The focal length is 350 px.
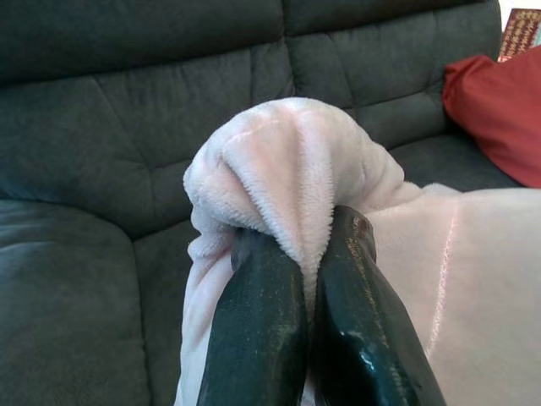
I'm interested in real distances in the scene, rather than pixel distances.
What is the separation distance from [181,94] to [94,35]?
16.7 cm

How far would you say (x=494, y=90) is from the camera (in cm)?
81.4

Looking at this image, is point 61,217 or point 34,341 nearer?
point 34,341

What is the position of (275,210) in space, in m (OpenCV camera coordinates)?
(0.001, 0.002, 0.069)

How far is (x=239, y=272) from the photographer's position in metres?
0.07

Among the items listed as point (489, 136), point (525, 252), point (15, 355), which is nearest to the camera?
point (525, 252)

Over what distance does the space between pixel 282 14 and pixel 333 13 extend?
12.4cm

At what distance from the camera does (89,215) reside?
621 millimetres

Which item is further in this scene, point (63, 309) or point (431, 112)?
point (431, 112)

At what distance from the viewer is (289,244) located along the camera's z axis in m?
0.07

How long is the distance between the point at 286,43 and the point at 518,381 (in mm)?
793

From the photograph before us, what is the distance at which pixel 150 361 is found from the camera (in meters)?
0.45

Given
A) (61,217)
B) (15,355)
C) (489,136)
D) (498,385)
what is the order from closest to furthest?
1. (498,385)
2. (15,355)
3. (61,217)
4. (489,136)

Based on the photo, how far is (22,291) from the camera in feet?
1.37

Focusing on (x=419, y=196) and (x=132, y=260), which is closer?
(x=419, y=196)

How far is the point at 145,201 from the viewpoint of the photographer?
0.66 metres

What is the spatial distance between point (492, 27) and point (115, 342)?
114.7 cm

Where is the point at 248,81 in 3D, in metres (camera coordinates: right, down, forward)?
(-0.047, -0.249, 0.722)

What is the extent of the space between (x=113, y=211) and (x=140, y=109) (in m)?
0.20

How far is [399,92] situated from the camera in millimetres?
862

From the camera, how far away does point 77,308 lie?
0.42 metres

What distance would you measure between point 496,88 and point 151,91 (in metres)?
0.79

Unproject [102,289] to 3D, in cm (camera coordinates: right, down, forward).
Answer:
(-23.5, 12.7, 47.6)
